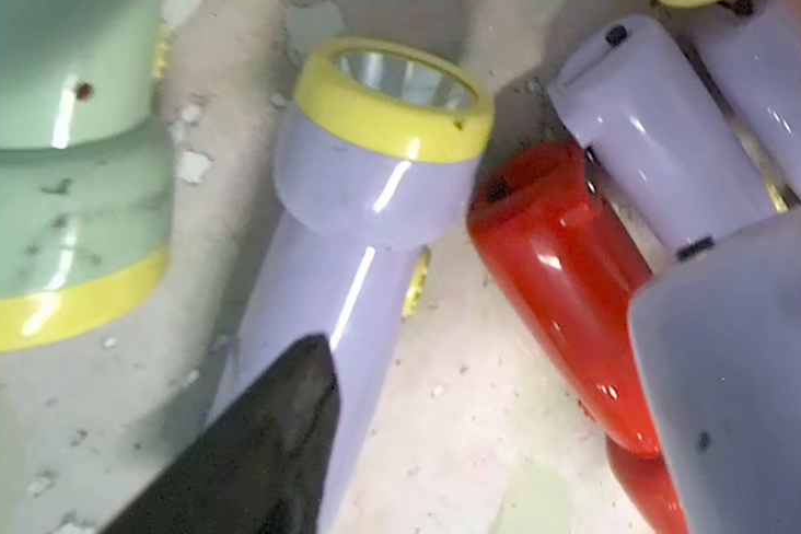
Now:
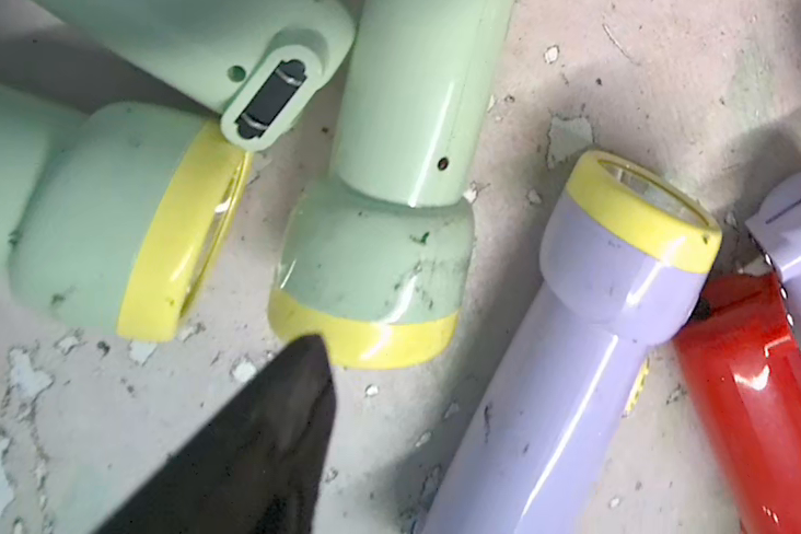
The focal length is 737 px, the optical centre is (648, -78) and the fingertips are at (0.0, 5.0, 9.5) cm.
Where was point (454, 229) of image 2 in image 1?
[119, 166]
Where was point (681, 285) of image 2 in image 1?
[441, 178]
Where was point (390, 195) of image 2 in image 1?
[15, 140]
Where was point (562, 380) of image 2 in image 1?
[311, 302]
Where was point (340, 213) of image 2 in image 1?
out of view
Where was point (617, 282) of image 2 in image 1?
[353, 191]
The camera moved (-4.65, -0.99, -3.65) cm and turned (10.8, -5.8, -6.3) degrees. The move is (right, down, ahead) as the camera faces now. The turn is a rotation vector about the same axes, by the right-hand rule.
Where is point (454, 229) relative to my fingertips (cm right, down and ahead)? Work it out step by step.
In image 1: (119, 166)
Lens distortion: small
Corrected for the turn = (119, 166) rotated by (-10.8, 5.8, 6.3) degrees = (161, 250)
Shift in x = 161 − 454 = -293 px
Pixels from centre = 161 − 648 = -487 px
Depth = (focal length × move right − pixels from centre × move ahead) ÷ shift = (737 × (-4.65) − (-487) × (-3.65)) ÷ (-293) = (-3427.05 − 1777.55) ÷ (-293) = -5204.6 ÷ (-293) = 17.8 cm
Right of the camera ≈ -4.7 cm
Down from the camera ≈ 6.9 cm
From the fingertips = (right, down, depth) − fingertips = (-4.7, 6.9, 17.8) − (0.0, 5.0, 9.5) = (-4.7, 1.9, 8.3) cm
Between the fingers? no
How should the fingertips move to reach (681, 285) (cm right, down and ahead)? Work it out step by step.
In image 1: (441, 178)
Lens distortion: small
Corrected for the turn = (441, 178) rotated by (-10.8, 5.8, 6.3) degrees = (470, 314)
Shift in x = 470 − 681 = -211 px
Pixels from centre = 470 − 648 = -178 px
Depth = (focal length × move right − pixels from centre × move ahead) ÷ shift = (737 × (-4.65) − (-178) × (-3.65)) ÷ (-211) = (-3427.05 − 649.7) ÷ (-211) = -4076.75 ÷ (-211) = 19.3 cm
Right of the camera ≈ 0.9 cm
Down from the camera ≈ 8.8 cm
From the fingertips = (right, down, depth) − fingertips = (0.9, 8.8, 19.3) − (0.0, 5.0, 9.5) = (0.9, 3.8, 9.8) cm
Between the fingers? no
